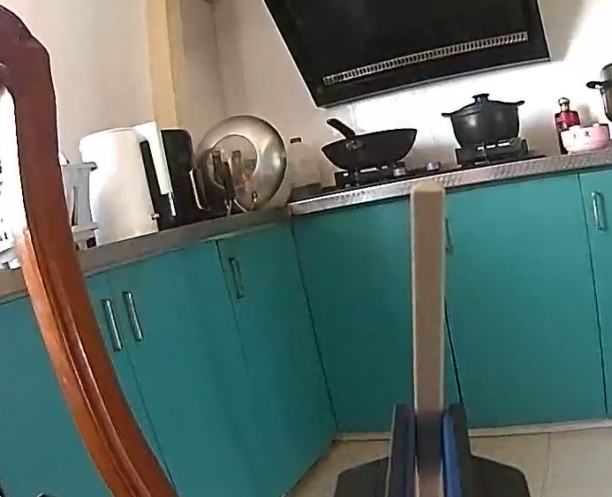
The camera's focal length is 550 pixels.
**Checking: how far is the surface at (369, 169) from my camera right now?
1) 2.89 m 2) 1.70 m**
2) 1.70 m

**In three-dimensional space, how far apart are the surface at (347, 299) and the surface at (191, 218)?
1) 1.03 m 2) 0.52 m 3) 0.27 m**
2) 0.52 m

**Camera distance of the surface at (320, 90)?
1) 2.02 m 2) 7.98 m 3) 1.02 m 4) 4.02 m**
1) 2.02 m

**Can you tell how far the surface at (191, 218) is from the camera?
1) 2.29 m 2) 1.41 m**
2) 1.41 m

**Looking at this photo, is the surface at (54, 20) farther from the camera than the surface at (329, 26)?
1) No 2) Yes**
1) No

